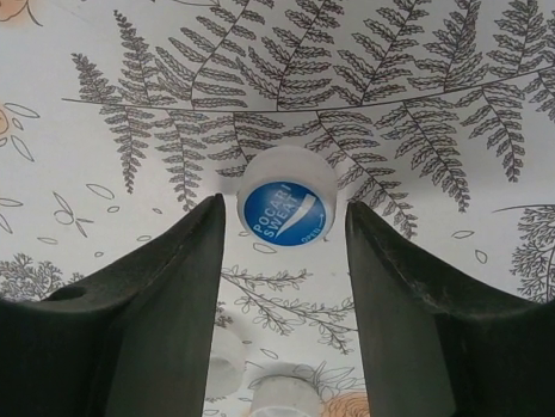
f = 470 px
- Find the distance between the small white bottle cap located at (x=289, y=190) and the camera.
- 13.5 cm.
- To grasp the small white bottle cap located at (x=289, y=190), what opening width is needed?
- 3.0 cm.
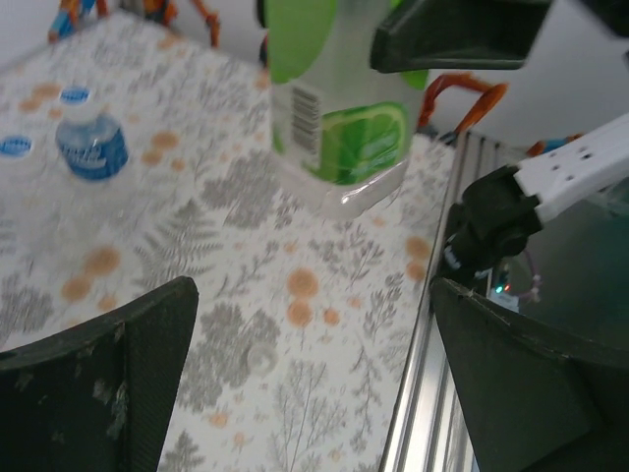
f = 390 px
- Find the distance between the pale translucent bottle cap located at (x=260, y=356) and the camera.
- 41.8 cm.
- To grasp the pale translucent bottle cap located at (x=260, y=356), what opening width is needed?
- 3.3 cm.
